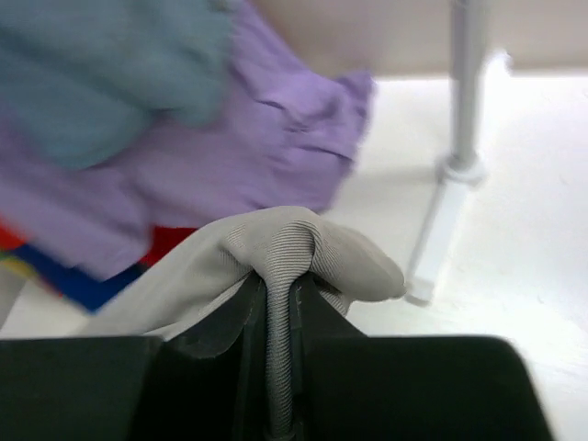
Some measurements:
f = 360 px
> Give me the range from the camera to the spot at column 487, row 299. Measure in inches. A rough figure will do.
The spot at column 487, row 299 sits about 16 in away.
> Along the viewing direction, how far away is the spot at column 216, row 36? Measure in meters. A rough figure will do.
Depth: 0.39 m.
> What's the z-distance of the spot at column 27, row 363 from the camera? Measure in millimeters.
Approximately 32 mm.
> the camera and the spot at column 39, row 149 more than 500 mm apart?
No.
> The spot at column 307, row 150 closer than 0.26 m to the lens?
No.
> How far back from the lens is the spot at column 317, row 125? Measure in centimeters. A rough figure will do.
Maybe 55 cm.
